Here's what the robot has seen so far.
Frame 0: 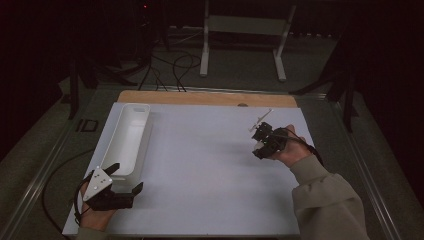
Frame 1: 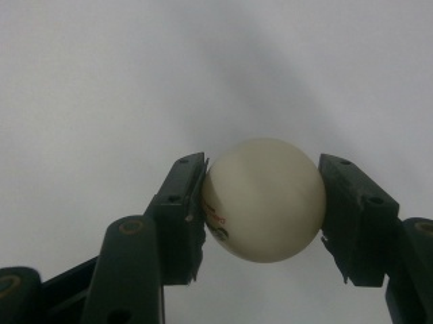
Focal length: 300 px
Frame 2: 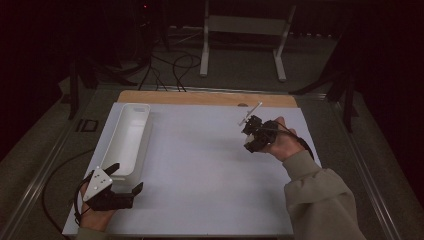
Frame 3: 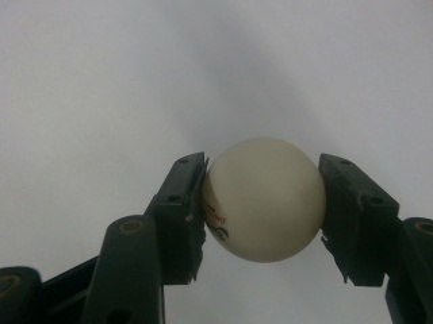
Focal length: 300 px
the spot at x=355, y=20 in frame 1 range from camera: 8.9 inches
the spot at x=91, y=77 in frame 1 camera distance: 8.0 inches
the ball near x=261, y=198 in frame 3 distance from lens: 3.2 inches
